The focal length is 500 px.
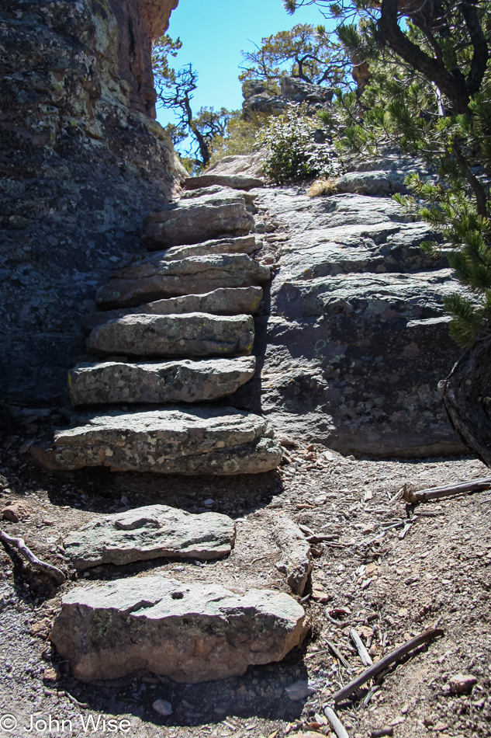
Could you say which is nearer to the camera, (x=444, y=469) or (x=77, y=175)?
(x=444, y=469)

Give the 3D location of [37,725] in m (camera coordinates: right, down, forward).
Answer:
(-1.01, 1.73, 2.45)

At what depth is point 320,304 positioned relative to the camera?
5.47 meters

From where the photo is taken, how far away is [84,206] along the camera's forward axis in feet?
21.2

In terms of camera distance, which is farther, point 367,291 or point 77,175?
point 77,175

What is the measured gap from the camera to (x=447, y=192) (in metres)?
3.18

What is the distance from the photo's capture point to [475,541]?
119 inches

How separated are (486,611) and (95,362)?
12.7ft

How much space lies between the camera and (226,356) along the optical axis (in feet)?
16.8

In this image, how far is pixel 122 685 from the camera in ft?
8.65

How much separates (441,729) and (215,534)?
1805mm

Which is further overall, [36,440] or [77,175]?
[77,175]

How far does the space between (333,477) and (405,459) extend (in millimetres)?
708

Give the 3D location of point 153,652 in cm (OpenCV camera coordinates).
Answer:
(-49, 151, 268)

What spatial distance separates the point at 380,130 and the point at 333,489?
9.14ft

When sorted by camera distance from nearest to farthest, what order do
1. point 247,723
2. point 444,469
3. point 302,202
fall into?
point 247,723
point 444,469
point 302,202

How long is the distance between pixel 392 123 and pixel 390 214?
3.27 metres

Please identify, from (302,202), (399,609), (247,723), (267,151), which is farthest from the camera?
(267,151)

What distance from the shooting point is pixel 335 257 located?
5.87 metres

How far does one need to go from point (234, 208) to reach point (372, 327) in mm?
2780

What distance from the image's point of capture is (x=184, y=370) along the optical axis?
15.5 ft

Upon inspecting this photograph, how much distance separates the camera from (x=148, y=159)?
7949 millimetres

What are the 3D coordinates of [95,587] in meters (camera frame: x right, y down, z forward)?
(-0.90, 1.31, 3.02)
